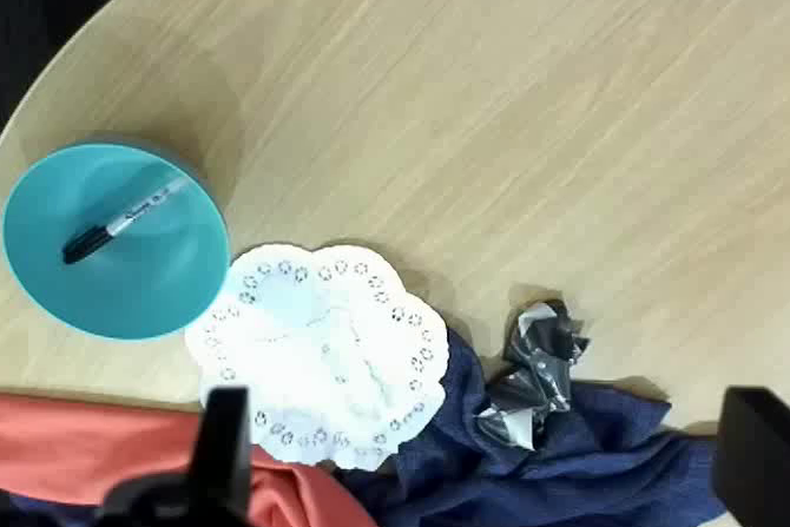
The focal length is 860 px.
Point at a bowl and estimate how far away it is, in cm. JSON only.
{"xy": [140, 287], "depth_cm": 71.9}
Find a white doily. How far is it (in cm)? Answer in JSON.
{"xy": [314, 334], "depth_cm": 77.6}
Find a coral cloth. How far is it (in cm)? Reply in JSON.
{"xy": [52, 449], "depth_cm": 82.1}
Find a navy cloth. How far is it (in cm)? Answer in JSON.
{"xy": [571, 511], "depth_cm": 85.4}
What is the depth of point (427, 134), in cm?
66.5
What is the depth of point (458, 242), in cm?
72.3
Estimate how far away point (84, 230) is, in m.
0.690
